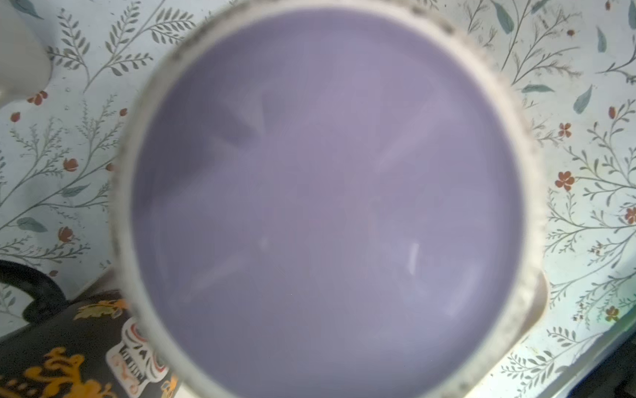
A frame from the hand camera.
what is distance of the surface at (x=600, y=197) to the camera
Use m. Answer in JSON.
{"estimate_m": 0.254}
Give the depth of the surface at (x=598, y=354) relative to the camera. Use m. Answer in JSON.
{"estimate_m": 0.248}
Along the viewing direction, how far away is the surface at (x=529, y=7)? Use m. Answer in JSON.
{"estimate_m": 0.254}
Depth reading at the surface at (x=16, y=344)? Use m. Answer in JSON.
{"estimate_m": 0.112}
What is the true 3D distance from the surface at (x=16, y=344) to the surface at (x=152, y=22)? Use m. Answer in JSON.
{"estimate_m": 0.229}
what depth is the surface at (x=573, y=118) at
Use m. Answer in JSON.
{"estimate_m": 0.254}
